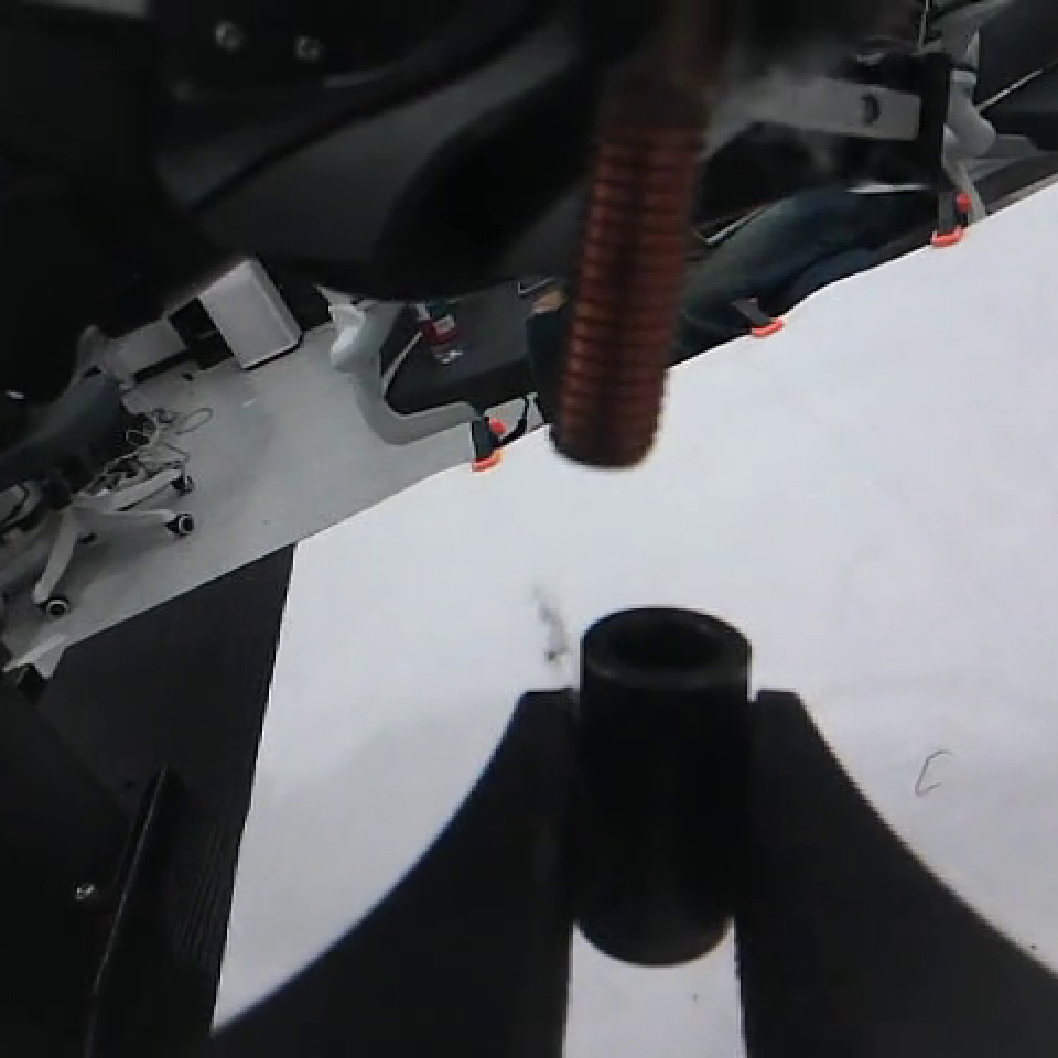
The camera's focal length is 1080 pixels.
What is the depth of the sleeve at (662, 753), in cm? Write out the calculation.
Physical size ≈ 3.5 cm
Edges: (657, 966), (666, 610)
Apparent size = √((666 - 657)² + (966 - 610)²) = 356 px
Depth = focal length · physical size / apparent size = 1080 · 3.5 / 356 = 10.6 cm
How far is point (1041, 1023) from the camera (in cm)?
6.4
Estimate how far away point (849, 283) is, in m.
0.71
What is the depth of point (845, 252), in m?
1.57
